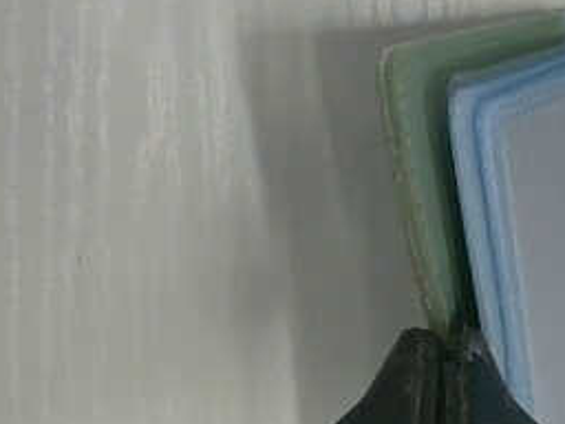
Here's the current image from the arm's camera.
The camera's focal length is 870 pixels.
[request] Please tell me whether the point at 407,133 or the point at 199,354 is farther from the camera. Tell me briefly.
[reply] the point at 199,354
[request] Depth of the point at 433,219 from the viewer? (Unit: cm) Tell me briefly.
[reply] Around 13.9 centimeters.
[request] What depth does the camera see the point at 80,25 at? (Unit: cm) Tell me briefly.
[reply] Estimated at 14.5 centimeters.
[request] please estimate depth for the point at 488,80
(Unit: cm) Tell me briefly.
[reply] The camera is 13.4 centimeters from the point at 488,80.
